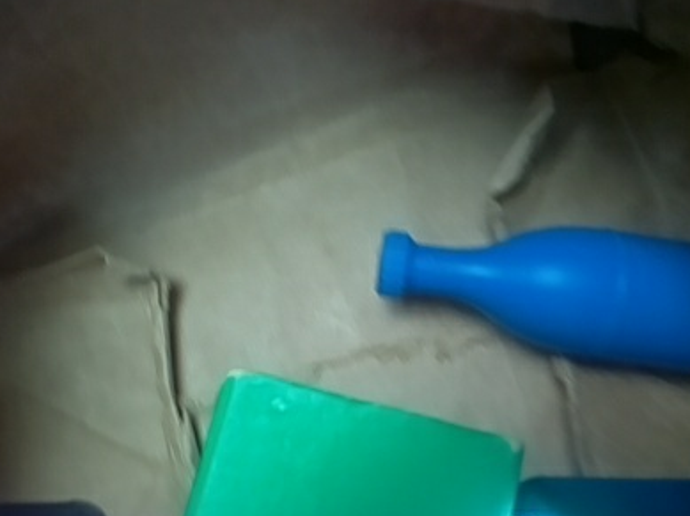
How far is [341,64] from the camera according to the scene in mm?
187

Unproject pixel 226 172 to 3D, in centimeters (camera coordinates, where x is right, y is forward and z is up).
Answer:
(-3.8, 18.9, 2.7)

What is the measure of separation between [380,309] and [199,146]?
7.6cm

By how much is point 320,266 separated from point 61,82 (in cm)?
9.0

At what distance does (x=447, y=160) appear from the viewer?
0.19 m

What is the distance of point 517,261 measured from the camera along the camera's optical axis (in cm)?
15.2

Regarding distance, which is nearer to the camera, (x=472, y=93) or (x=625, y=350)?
(x=625, y=350)

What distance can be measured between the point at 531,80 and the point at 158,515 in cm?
17.5

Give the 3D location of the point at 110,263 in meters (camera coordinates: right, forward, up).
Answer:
(-0.075, 0.183, -0.001)

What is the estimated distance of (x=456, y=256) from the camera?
0.516 feet

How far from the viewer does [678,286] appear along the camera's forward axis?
0.15 metres

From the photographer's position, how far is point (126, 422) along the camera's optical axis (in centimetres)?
17.0

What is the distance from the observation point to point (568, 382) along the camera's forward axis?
0.17 meters

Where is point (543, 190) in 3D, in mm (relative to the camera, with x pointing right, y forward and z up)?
(59, 183, 20)

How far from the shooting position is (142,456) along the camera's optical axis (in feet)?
0.55

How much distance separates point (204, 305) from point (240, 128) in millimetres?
57

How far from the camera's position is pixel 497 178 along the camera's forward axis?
0.17m

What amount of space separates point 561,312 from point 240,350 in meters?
0.09

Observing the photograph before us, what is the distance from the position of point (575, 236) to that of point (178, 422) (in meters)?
0.12
